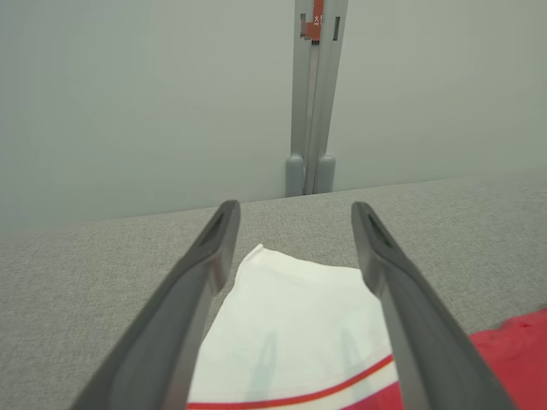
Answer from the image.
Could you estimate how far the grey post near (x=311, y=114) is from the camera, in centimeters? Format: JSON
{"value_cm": 53.8}
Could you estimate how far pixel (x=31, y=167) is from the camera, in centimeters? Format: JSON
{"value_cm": 51.9}
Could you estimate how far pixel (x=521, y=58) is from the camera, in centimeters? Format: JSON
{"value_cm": 50.1}
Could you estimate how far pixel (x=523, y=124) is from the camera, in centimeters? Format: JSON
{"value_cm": 61.3}
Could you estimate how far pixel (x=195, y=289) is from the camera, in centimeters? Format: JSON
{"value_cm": 7.1}
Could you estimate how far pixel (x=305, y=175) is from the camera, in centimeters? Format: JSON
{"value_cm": 63.1}
